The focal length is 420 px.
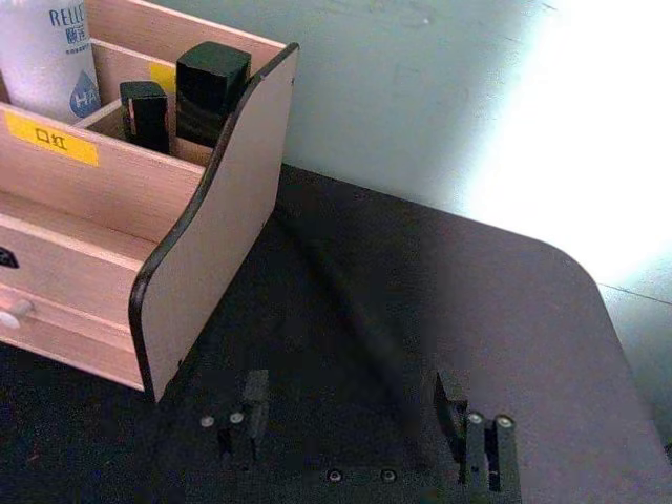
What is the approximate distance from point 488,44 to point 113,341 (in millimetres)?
341

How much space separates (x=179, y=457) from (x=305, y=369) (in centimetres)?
8.3

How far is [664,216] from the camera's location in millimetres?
401

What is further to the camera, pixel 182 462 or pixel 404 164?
pixel 404 164

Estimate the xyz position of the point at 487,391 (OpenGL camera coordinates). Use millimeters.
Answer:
(102, -92, -273)

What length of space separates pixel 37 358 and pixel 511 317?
322 millimetres

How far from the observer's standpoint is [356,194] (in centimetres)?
40.3

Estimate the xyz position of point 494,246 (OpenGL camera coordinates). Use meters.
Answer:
(0.152, 0.006, -0.392)

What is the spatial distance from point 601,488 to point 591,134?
0.279 metres

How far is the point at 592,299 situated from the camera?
1.209ft

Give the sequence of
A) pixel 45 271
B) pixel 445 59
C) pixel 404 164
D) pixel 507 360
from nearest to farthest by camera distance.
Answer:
pixel 45 271 < pixel 507 360 < pixel 445 59 < pixel 404 164

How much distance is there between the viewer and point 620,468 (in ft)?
0.835

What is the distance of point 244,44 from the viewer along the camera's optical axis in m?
0.267

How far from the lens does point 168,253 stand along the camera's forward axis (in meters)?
0.172

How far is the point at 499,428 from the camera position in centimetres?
12.8

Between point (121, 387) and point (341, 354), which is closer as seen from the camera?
point (121, 387)

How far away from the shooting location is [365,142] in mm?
404

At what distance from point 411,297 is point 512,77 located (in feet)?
0.664

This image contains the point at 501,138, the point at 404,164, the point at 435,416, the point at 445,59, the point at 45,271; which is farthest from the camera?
the point at 404,164

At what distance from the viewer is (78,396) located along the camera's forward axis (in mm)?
216

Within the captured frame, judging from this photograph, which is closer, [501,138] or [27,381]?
[27,381]

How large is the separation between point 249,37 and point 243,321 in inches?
7.23

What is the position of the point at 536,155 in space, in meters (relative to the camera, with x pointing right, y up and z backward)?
(0.188, 0.090, -0.383)
